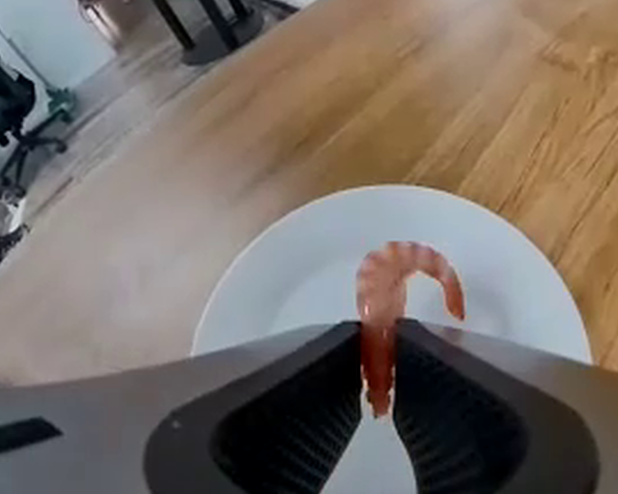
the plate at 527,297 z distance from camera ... 12 cm
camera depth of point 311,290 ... 16 cm
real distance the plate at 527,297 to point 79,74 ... 312 cm
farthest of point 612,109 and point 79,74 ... point 79,74
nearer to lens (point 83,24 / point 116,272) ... point 116,272
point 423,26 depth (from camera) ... 21 cm
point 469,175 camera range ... 15 cm
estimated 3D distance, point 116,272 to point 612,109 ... 30 cm
